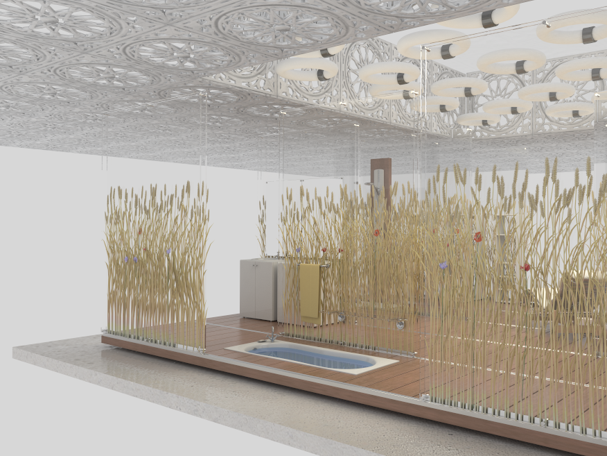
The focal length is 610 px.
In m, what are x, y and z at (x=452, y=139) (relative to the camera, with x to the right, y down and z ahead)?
(1.05, -0.62, 4.31)

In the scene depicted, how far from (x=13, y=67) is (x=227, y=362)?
351cm

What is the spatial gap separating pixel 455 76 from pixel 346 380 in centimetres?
257

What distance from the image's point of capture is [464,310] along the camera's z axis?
14.0 feet

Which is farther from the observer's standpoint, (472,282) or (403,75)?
(403,75)

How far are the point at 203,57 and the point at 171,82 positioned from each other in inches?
45.0

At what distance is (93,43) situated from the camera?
16.9ft

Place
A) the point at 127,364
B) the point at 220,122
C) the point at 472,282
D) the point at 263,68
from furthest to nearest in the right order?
the point at 220,122
the point at 263,68
the point at 127,364
the point at 472,282

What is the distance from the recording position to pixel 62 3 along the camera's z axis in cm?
424

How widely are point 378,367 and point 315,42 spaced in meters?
2.89

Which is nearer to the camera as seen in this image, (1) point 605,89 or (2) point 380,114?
(1) point 605,89

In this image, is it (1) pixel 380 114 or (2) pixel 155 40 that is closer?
(2) pixel 155 40

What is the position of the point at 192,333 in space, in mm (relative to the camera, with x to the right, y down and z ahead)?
(-1109, 1057, 6197)

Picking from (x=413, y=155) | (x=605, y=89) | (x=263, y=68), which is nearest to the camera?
(x=605, y=89)

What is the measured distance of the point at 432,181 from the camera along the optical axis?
4417 millimetres

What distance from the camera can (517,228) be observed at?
4.01 m

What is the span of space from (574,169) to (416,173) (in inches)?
91.2

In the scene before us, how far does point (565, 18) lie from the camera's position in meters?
3.80

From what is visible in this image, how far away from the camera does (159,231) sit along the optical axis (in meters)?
6.57

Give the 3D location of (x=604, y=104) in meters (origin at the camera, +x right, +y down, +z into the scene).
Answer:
(1.81, -0.74, 3.65)

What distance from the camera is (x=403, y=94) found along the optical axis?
19.8 feet

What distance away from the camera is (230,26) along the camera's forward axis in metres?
4.68

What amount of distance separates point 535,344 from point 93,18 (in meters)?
3.84
